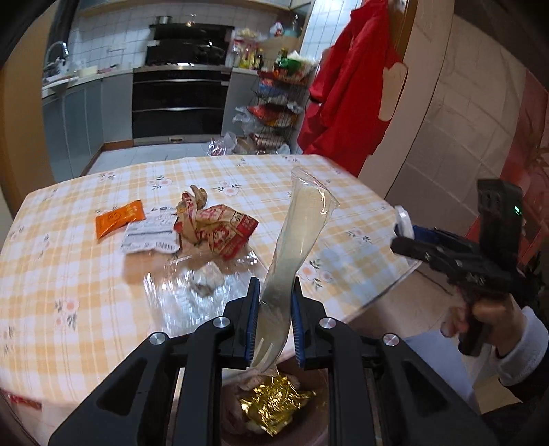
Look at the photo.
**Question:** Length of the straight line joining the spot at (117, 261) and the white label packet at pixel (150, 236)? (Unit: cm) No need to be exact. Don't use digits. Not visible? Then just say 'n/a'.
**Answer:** eight centimetres

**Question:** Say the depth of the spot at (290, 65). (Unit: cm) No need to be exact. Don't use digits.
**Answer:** one hundred fourteen centimetres

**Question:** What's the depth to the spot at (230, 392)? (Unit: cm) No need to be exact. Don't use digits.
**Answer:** thirty-three centimetres

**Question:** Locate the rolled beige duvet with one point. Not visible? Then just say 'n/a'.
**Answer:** n/a

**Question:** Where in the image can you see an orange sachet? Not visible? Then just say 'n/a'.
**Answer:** (118, 219)

